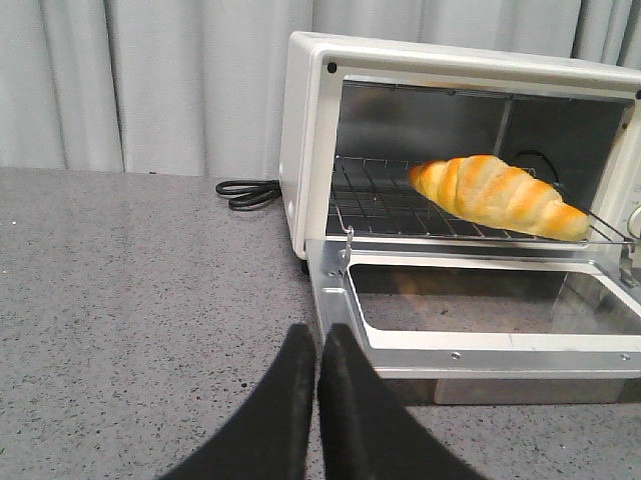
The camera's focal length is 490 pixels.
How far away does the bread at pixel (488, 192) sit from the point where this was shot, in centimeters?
40.0 centimeters
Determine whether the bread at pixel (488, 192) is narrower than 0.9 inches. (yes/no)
no
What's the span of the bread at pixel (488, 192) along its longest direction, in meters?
0.152 meters
